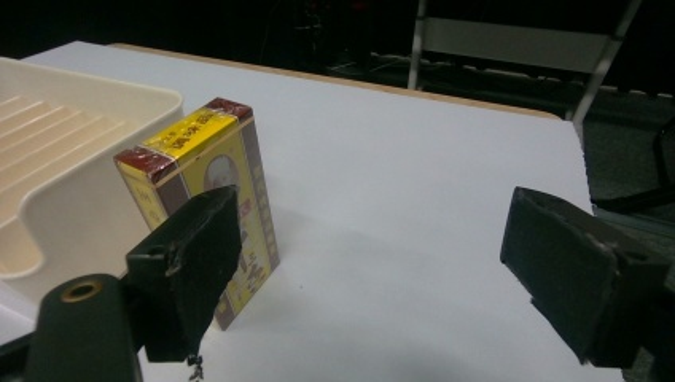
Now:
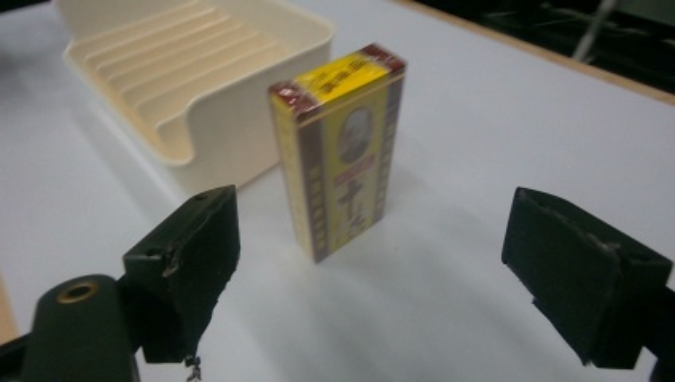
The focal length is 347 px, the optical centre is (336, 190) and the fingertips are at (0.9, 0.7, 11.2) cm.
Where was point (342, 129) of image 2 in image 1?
[206, 180]
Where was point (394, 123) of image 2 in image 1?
[258, 165]
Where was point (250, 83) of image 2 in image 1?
[98, 163]
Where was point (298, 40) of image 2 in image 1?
[148, 113]
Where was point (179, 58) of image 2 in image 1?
[2, 159]
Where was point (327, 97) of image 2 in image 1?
[180, 152]
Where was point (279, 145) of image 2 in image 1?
[144, 214]
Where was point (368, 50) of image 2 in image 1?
[212, 104]
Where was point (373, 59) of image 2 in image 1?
[219, 111]
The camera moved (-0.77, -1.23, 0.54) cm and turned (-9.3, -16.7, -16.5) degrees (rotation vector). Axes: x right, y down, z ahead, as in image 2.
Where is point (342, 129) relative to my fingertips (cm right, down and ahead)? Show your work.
In image 1: (206, 180)
Lens distortion: small
Without the rotation = (206, 180) rotated by (9.3, 16.7, 16.5) degrees = (326, 104)
Parallax in y = 104 - 129 = -25 px
Pixels from centre = 104 - 190 = -86 px
Depth = (focal length * move down - pixels from centre * move ahead) / parallax = (347 * (-1.23) - (-86) * 0.54) / (-25) = (-426.81 - (-46.44)) / (-25) = -380.37 / (-25) = 15.2 cm
Right of the camera = (x - centre x) * depth / focal length = (342 - 336) * 15.2 / 347 = 0.3 cm
Down from the camera = (y - centre y) * depth / focal length = (129 - 190) * 15.2 / 347 = -2.7 cm
Offset = (right, down, depth) - fingertips = (0.3, -2.7, 15.2) - (0.9, 0.7, 11.2) = (-0.6, -3.4, 4.0) cm
Is that point where the fingertips would close? no
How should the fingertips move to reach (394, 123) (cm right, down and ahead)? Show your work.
In image 1: (258, 165)
Lens distortion: small
Without the rotation = (258, 165) rotated by (9.3, 16.7, 16.5) degrees = (377, 102)
Parallax in y = 102 - 123 = -21 px
Pixels from centre = 102 - 190 = -88 px
Depth = (focal length * move down - pixels from centre * move ahead) / parallax = (347 * (-1.23) - (-88) * 0.54) / (-21) = (-426.81 - (-47.52)) / (-21) = -379.29 / (-21) = 18.1 cm
Right of the camera = (x - centre x) * depth / focal length = (394 - 336) * 18.1 / 347 = 3.0 cm
Down from the camera = (y - centre y) * depth / focal length = (123 - 190) * 18.1 / 347 = -3.5 cm
Offset = (right, down, depth) - fingertips = (3.0, -3.5, 18.1) - (0.9, 0.7, 11.2) = (2.1, -4.2, 6.9) cm
Is that point where the fingertips would close? no
